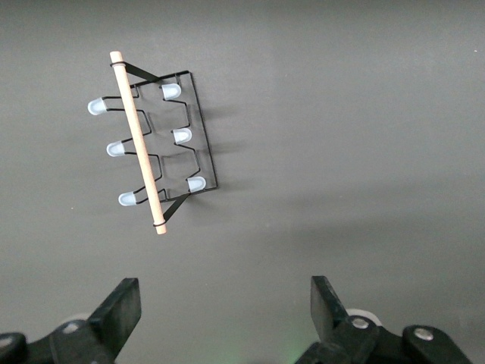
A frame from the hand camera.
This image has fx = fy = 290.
1. how much further forward from fingertips to the light wooden rod handle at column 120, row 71
226 millimeters
2. Compute the lateral displacement of the light wooden rod handle from the center of the fingertips.
left 149 millimeters
